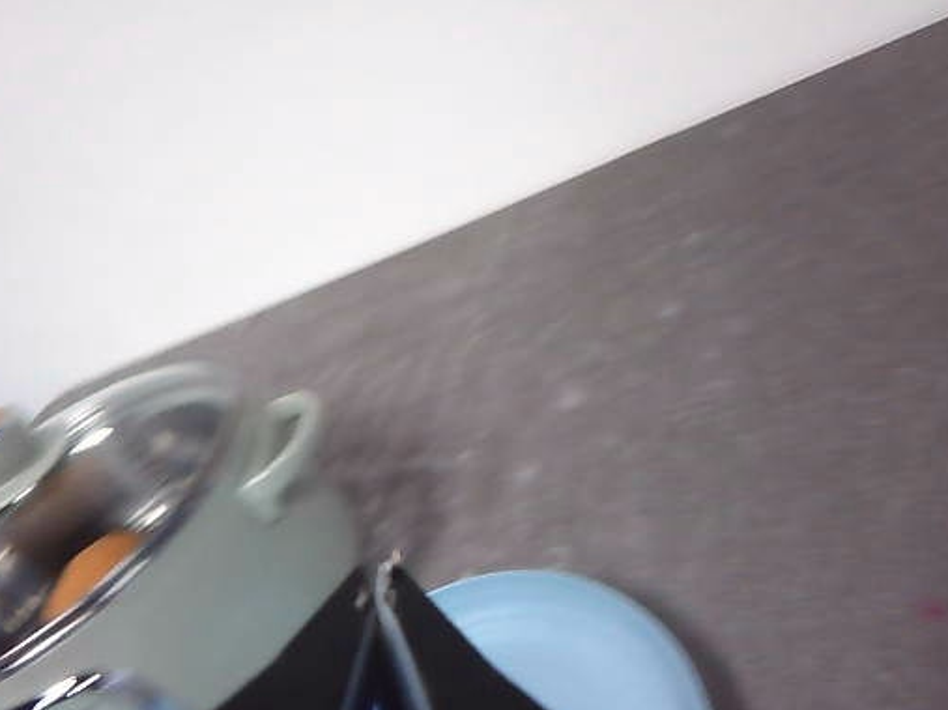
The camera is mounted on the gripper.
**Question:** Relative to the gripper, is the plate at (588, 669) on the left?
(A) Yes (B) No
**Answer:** B

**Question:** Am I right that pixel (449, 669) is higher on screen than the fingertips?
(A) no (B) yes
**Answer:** A

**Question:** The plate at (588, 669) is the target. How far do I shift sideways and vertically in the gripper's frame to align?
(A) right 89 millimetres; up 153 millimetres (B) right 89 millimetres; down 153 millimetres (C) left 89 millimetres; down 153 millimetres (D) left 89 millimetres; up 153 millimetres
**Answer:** B

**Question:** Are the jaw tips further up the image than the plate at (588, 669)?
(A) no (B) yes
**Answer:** B

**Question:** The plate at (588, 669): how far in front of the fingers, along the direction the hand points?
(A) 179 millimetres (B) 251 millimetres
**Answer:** A

